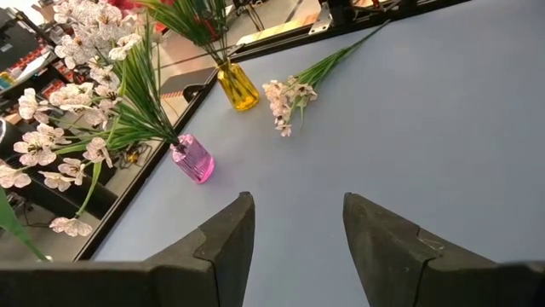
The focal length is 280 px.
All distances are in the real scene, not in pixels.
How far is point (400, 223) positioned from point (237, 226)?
46 millimetres

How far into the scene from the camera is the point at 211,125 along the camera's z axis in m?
0.64

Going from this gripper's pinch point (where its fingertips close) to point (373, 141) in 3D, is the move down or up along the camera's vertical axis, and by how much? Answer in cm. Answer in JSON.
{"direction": "up", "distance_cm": 4.0}

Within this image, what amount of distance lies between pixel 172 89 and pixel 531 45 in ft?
12.01

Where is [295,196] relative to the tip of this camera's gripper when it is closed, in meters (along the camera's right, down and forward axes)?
(0.020, 0.038, 0.282)

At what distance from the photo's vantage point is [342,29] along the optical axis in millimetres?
636

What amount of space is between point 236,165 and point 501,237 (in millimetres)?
378

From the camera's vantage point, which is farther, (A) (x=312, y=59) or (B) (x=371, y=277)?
(A) (x=312, y=59)

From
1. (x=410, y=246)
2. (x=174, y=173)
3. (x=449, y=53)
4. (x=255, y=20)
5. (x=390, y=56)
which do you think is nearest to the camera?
(x=410, y=246)

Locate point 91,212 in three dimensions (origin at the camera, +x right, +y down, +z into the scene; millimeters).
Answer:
(-935, 289, 1393)

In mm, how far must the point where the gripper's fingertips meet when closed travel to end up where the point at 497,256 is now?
242

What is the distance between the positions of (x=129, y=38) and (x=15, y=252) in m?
3.21

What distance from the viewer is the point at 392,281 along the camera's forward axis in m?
0.07

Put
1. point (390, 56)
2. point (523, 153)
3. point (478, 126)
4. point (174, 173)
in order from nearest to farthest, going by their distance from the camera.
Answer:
point (523, 153), point (478, 126), point (390, 56), point (174, 173)

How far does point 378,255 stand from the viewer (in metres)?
0.08

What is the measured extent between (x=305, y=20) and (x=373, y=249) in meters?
0.80

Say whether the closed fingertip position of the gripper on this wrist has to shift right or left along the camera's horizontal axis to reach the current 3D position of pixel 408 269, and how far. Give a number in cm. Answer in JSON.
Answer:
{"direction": "right", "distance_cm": 2.1}

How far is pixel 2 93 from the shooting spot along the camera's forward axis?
8.519 ft

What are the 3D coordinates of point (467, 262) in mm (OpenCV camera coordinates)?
(40, 22, 57)

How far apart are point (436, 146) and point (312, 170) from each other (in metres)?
0.16

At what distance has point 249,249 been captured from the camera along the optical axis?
0.301ft

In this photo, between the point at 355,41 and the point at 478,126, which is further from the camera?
the point at 355,41

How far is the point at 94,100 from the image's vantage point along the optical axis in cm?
31.5

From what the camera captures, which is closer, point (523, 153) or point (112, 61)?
point (523, 153)

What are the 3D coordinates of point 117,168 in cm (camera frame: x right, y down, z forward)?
(-159.3, 12.5, 276.6)

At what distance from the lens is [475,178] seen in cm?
29.6

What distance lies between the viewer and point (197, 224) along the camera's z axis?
17.46 inches
